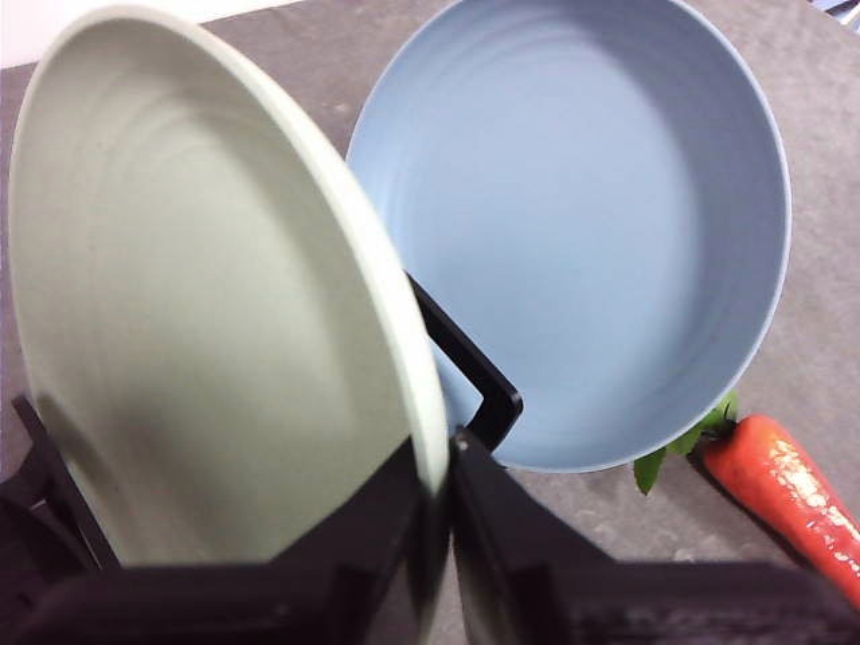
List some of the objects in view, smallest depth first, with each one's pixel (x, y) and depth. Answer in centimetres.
- light blue plate: [597, 192], 26.0 cm
- orange toy carrot: [758, 462], 29.6 cm

